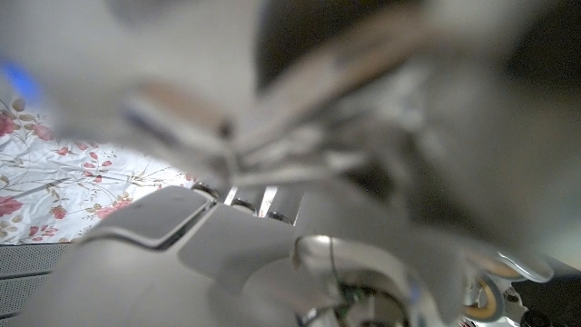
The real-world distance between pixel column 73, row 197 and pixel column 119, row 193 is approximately 3.9 inches.
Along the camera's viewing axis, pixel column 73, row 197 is 22.8 inches out.
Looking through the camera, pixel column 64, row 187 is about 21.9 inches away.
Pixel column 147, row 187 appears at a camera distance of 26.9 inches.
